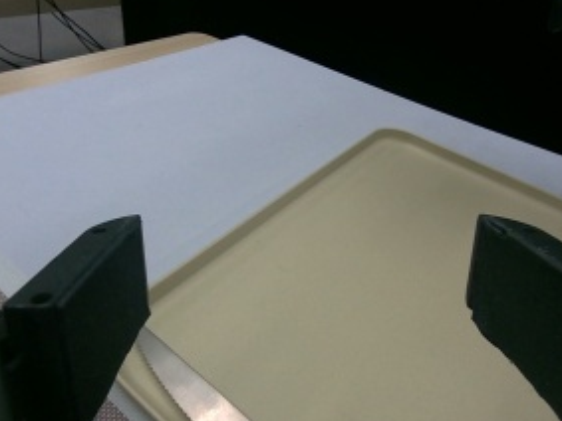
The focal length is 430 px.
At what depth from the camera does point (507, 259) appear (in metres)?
0.07

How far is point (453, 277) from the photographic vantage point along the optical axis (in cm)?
31.9

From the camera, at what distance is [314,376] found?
237 mm

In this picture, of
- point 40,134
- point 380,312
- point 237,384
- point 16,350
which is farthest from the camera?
point 40,134

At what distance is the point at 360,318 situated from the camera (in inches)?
10.79

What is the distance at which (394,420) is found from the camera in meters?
0.22

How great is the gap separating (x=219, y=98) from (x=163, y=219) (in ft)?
0.76

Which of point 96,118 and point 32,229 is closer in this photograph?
point 32,229

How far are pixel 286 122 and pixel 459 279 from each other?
25.8 cm

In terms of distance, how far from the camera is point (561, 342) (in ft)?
0.21

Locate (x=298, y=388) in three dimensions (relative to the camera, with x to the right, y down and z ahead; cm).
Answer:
(1.0, 9.5, 23.0)

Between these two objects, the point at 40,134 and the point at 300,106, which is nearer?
the point at 40,134

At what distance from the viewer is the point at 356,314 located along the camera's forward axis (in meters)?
0.28

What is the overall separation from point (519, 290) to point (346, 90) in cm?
55.3

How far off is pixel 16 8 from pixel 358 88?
5.335ft

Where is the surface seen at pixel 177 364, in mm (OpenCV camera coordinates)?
(-55, 82, 229)

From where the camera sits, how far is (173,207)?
1.104 feet

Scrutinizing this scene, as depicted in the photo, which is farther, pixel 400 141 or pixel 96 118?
pixel 400 141

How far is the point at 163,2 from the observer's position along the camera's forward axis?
1.29 m

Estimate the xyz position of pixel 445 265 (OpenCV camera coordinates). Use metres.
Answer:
(0.125, 0.041, 0.328)

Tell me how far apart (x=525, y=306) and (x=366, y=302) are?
21.9cm

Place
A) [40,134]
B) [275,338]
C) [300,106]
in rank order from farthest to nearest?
[300,106] > [40,134] > [275,338]

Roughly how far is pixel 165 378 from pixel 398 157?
1.065ft
